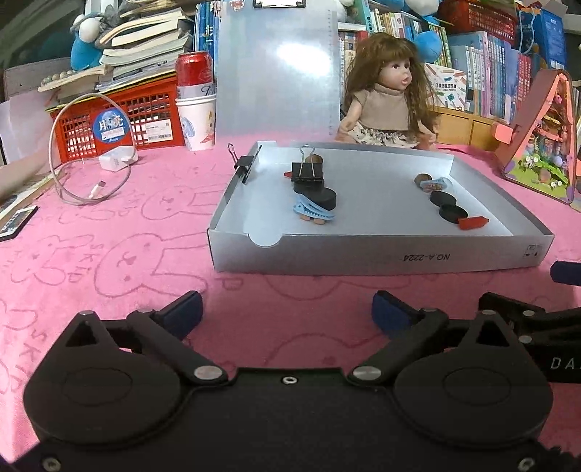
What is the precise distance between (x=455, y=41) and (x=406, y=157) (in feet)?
1.56

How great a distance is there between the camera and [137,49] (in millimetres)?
391

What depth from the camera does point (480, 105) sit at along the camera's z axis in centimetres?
48.6

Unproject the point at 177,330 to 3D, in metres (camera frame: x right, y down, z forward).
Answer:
(-0.053, 0.048, 0.113)

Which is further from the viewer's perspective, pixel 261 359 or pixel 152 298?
pixel 152 298

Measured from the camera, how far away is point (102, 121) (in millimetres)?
470

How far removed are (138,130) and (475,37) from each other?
821mm

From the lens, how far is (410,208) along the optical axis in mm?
267

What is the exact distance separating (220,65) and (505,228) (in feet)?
1.72

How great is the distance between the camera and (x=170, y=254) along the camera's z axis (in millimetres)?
203

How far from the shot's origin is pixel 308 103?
44.5 cm

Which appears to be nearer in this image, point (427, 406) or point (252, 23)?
point (427, 406)

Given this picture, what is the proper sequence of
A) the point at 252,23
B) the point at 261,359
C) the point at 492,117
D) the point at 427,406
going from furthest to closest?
the point at 492,117
the point at 252,23
the point at 261,359
the point at 427,406

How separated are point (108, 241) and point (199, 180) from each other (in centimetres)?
14.9

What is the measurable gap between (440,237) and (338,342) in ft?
0.32

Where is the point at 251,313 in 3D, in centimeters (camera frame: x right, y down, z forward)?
(-2.3, 5.1, 15.7)

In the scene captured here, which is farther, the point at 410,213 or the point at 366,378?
the point at 410,213

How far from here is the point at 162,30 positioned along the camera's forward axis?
373mm

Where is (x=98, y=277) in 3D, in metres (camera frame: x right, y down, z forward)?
(-0.153, 0.039, 0.174)

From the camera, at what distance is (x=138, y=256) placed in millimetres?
199

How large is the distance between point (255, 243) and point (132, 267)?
0.11 metres

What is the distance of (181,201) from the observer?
283 mm

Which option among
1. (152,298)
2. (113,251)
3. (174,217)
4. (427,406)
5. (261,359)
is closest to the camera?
(427,406)
